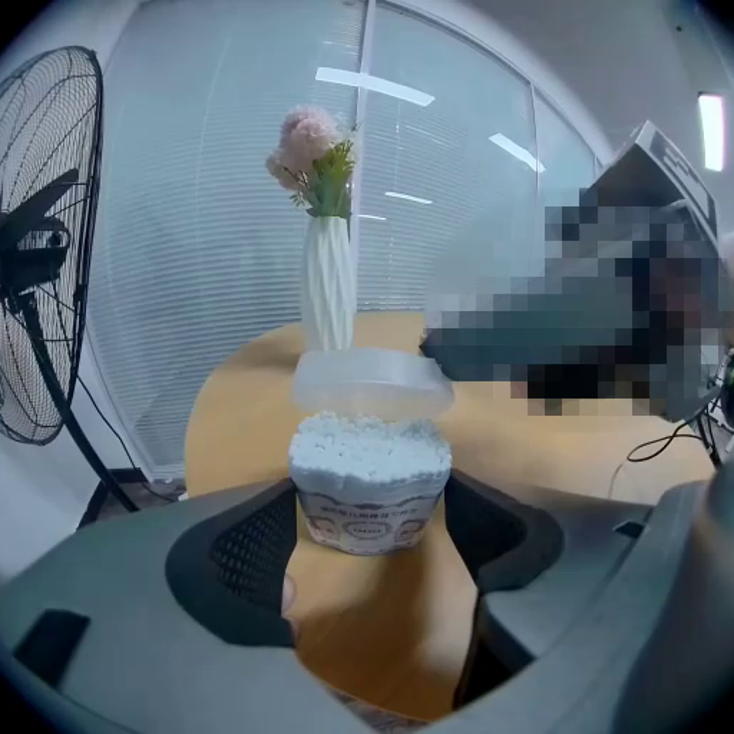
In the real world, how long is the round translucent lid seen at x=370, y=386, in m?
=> Somewhere around 0.070 metres.
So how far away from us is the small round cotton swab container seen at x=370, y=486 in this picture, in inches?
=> It's 2.9 inches away.
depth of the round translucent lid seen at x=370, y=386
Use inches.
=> The camera is 3.3 inches from the round translucent lid seen at x=370, y=386.
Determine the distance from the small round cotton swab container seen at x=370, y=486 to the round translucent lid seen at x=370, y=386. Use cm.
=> Around 3.8 centimetres, point to point.
